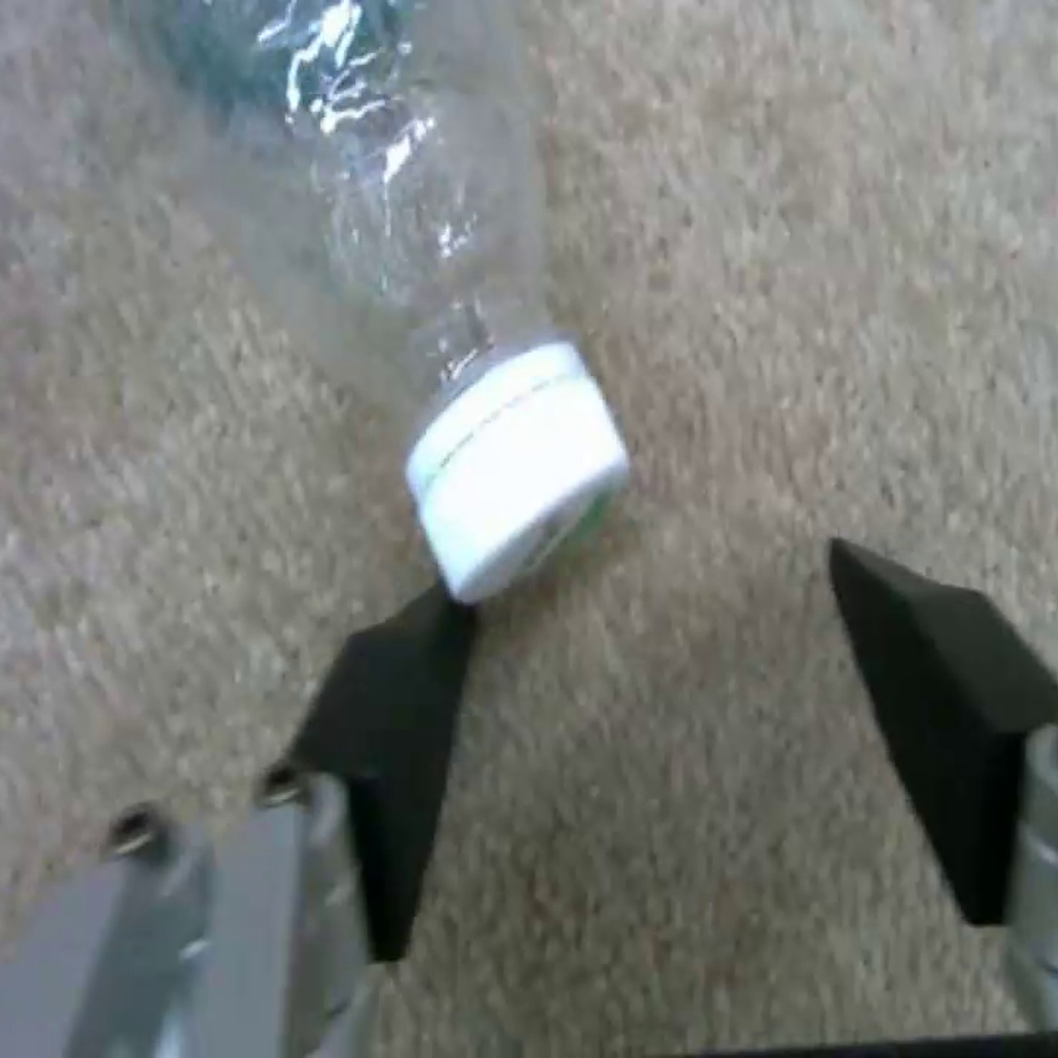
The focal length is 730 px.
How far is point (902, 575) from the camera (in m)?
0.109
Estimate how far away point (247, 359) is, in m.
0.131
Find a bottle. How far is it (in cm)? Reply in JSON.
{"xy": [354, 134], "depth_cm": 12.8}
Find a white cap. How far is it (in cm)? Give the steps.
Position in the image: (522, 457)
Opposite edges: (421, 523), (608, 413)
Apparent size = √((608 - 421)² + (523 - 413)²) = 217 px
Physical size ≈ 3.3 cm
Depth = focal length × physical size / apparent size = 730 × 3.3 / 217 = 11.1 cm
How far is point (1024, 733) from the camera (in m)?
0.080
